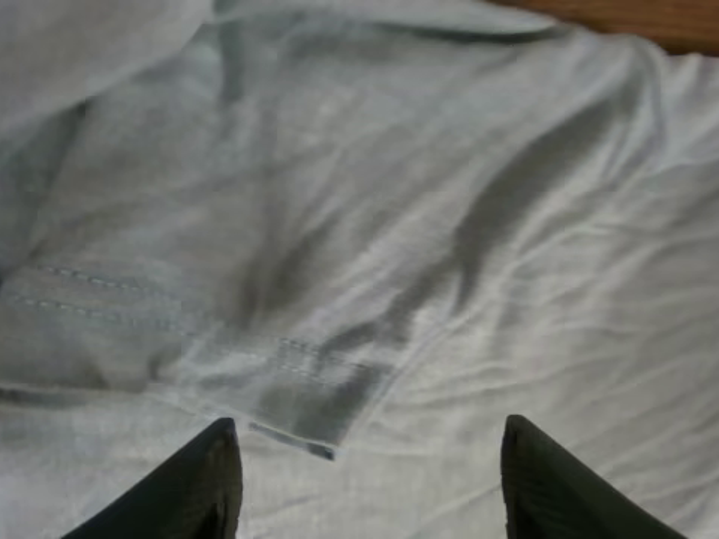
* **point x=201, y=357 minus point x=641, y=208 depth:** -4 cm
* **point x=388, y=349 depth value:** 13 cm
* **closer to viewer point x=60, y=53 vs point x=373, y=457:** Point x=60, y=53
